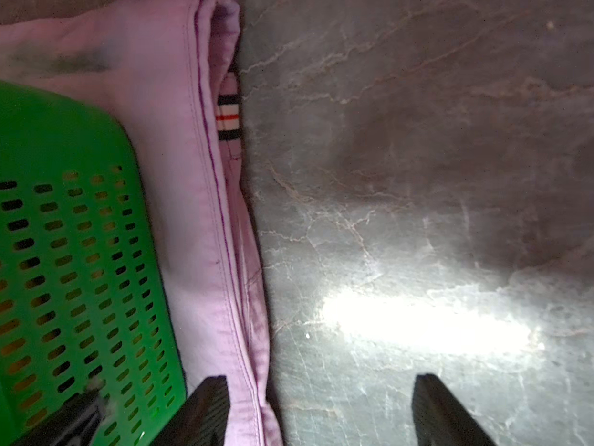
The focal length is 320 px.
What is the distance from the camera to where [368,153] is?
0.137 metres

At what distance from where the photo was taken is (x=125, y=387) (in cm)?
16.8

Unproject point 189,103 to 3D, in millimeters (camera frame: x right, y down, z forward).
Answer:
(-46, -49, 142)

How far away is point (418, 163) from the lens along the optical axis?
0.417 feet

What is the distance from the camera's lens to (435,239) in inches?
5.13

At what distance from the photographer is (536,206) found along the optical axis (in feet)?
0.358

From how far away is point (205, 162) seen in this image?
147mm

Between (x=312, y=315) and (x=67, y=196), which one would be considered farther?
(x=312, y=315)

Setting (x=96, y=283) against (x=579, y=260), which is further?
(x=96, y=283)

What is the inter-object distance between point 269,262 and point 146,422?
0.102 m

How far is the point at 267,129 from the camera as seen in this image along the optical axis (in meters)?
0.161

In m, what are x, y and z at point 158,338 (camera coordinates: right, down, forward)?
(-0.076, 0.059, 0.185)

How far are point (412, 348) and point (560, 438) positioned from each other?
0.201 feet

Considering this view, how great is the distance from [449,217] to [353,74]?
0.223 ft

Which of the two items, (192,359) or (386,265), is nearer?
(386,265)

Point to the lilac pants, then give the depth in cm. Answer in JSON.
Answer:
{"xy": [180, 155], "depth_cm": 15.4}

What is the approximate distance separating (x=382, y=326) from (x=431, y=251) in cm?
4.3

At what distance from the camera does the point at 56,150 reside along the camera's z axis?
0.139m
